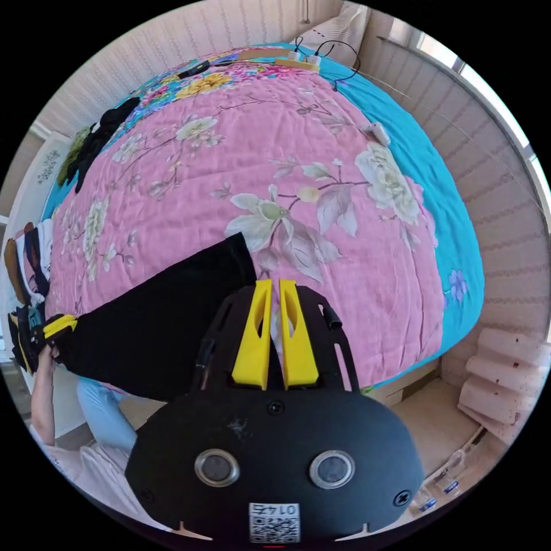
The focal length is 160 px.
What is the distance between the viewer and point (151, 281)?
0.770 feet

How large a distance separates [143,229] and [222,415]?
13.59 inches

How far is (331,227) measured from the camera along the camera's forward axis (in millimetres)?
230

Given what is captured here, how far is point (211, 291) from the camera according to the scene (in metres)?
0.23

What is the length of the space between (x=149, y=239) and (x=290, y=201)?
263mm

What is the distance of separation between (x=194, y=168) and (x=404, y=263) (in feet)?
1.39

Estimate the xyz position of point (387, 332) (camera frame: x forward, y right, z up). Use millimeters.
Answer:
(211, 180, -82)

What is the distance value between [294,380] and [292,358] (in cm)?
1.0

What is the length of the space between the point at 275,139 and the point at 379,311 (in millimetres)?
366

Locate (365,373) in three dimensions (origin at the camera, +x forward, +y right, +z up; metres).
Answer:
(0.211, 0.148, -0.151)

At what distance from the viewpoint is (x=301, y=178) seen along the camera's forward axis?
0.24m

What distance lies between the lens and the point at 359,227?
22.8 centimetres

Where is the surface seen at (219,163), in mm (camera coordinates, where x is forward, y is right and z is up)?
(250, -104, 221)

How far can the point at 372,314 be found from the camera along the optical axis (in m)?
0.22

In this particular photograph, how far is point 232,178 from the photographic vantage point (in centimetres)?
24.5

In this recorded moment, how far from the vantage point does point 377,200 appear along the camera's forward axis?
229 millimetres

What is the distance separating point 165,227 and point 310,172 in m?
0.28

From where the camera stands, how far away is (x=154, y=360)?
0.23m
